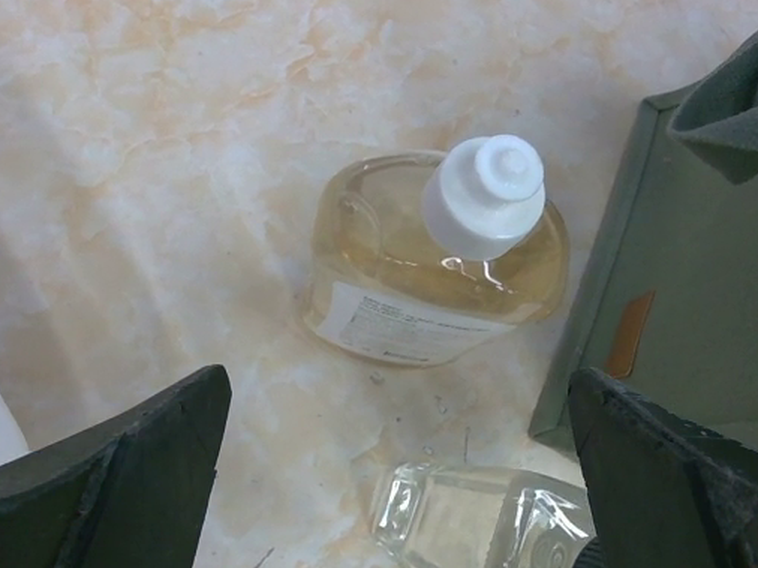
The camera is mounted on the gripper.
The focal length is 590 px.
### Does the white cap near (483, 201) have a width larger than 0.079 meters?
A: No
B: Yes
A

